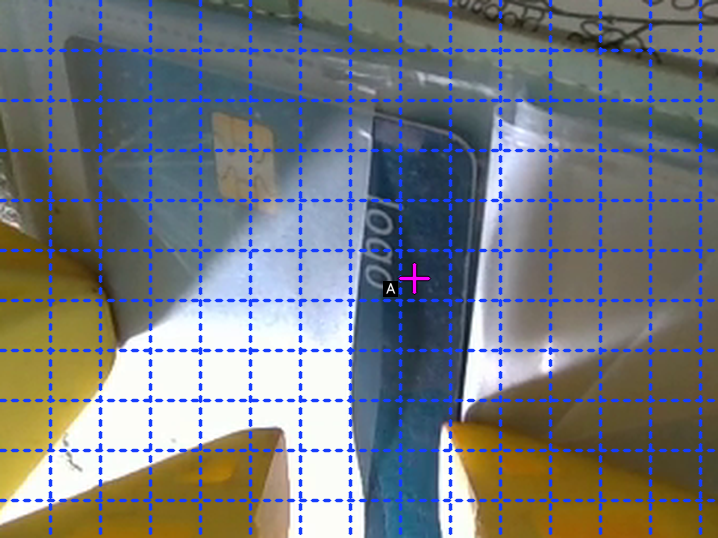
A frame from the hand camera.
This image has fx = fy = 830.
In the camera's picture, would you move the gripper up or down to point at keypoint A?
up
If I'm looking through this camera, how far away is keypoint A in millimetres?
87 mm
